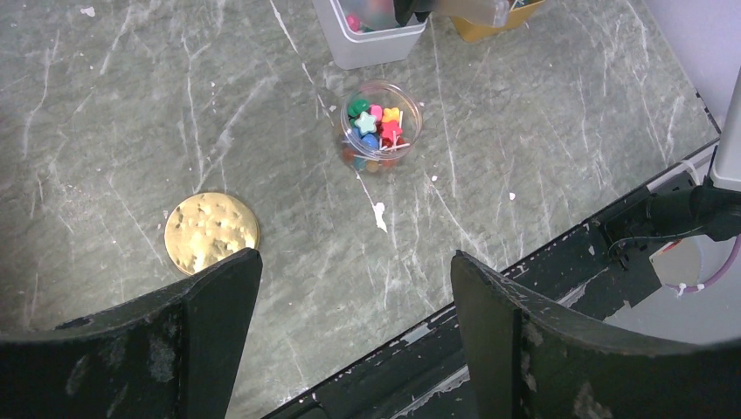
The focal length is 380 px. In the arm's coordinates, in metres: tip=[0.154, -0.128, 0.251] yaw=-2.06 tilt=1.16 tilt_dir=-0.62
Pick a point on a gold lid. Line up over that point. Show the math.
Gold lid: at (211, 230)
Spot straight below the gripper: (291, 286)
Gap right in the picture: about -0.078 m
Gap up in the picture: about 0.048 m
Picture right, in the arm's axes = (cos(yaw), sin(yaw)) = (cos(-2.06), sin(-2.06)) = (-0.470, -0.883)
Picture up, in the arm's axes = (-sin(yaw), cos(yaw)) = (0.883, -0.470)
Move = gap right * picture right + gap up * picture up = -0.078 * (-0.470, -0.883) + 0.048 * (0.883, -0.470) = (0.079, 0.046) m
Goal = tip + move = (0.154, -0.128) + (0.079, 0.046) = (0.233, -0.082) m
Length of the move = sqrt(0.079^2 + 0.046^2) = 0.091 m
Already lined up (within 0.02 m)? 0.091 >= 0.02, so no
